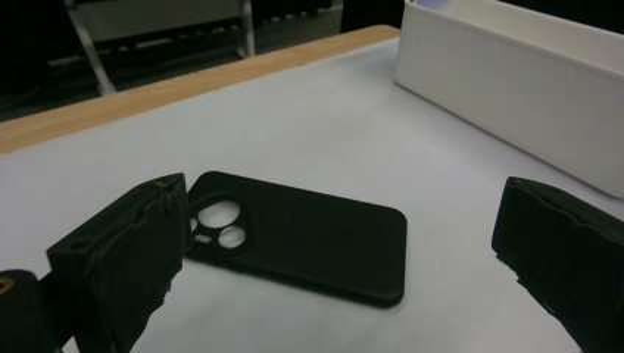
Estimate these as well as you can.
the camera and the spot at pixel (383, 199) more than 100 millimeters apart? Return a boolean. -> true
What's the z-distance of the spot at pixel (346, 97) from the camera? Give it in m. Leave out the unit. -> 0.371
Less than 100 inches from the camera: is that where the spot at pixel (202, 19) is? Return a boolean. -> true
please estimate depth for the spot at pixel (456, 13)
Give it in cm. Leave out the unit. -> 38.8
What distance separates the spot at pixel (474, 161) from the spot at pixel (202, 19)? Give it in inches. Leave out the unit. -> 65.3
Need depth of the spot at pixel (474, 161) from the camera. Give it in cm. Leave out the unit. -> 29.8
